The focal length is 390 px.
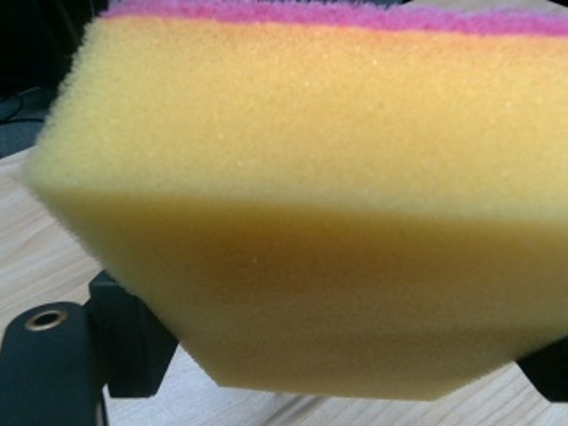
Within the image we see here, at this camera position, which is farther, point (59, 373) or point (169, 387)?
point (169, 387)

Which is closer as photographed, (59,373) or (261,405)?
(59,373)

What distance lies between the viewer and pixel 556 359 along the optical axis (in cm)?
7.4

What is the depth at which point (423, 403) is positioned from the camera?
212 millimetres

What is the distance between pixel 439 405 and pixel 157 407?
15.8 centimetres

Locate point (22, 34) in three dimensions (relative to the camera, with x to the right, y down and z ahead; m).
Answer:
(-0.888, -0.607, 1.314)

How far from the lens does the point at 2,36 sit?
1.34m

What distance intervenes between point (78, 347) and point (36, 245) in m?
0.28

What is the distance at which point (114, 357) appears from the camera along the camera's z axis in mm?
76

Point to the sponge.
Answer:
[362, 205]

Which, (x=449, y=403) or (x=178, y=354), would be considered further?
(x=178, y=354)

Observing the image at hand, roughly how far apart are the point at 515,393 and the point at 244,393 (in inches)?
6.06

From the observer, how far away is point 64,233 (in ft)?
0.99

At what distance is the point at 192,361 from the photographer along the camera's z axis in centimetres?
23.4

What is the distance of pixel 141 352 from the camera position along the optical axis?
76 millimetres

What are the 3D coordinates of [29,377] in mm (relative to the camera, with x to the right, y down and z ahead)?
(-36, 23, 55)

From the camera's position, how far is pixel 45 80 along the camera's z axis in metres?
1.42
